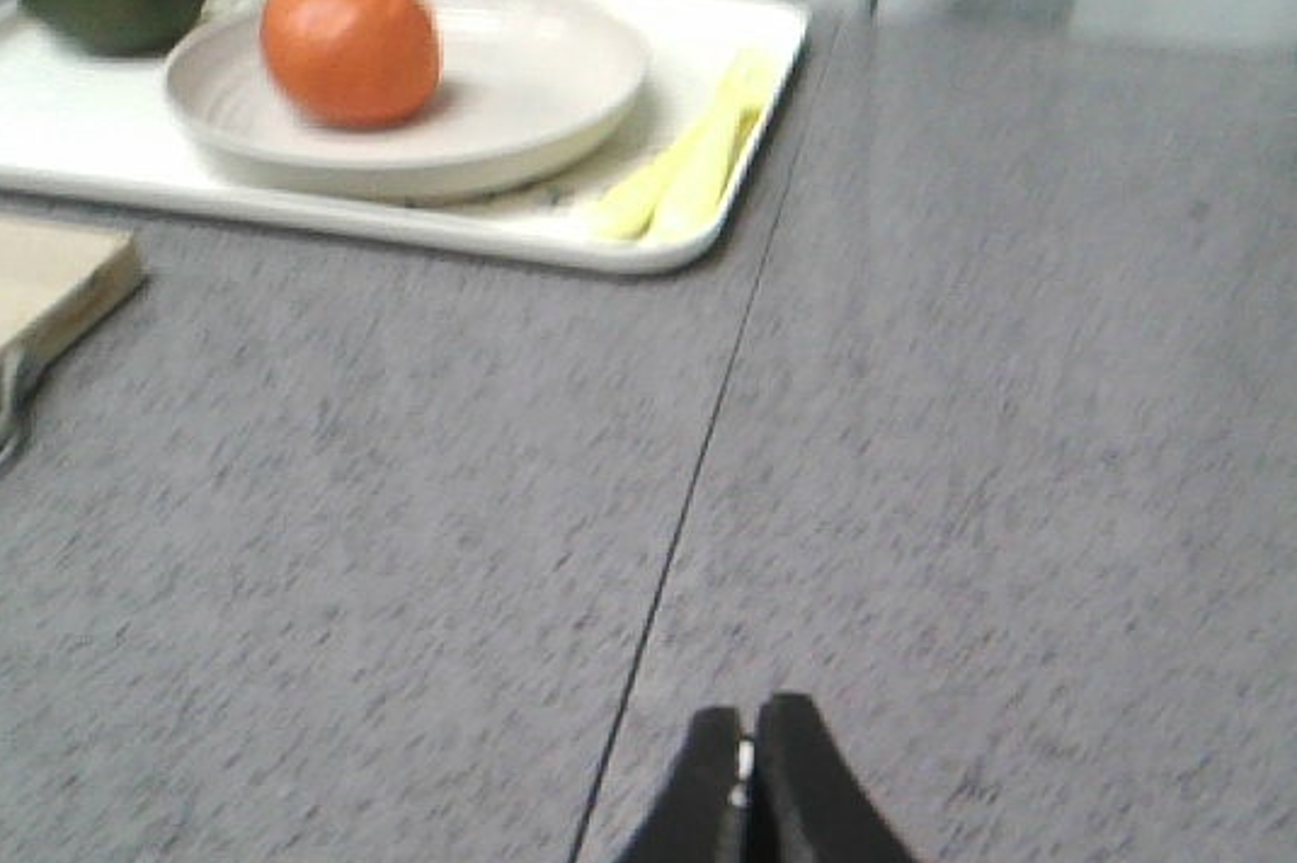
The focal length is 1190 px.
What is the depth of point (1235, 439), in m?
0.38
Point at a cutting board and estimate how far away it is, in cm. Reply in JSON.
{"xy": [52, 277], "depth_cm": 40.1}
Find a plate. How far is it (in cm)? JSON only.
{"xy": [541, 71], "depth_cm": 58.5}
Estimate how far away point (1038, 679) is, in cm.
30.0
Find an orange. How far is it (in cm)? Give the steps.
Location: (352, 47)
Opposite edges: (263, 46), (440, 46)
Size in the image = 440 − 263 = 177 px
Actual size ≈ 6.9 cm
Distance = focal length × actual size ÷ size in the image = 1190 × 6.9 ÷ 177 = 46.4 cm
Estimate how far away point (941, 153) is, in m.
0.53
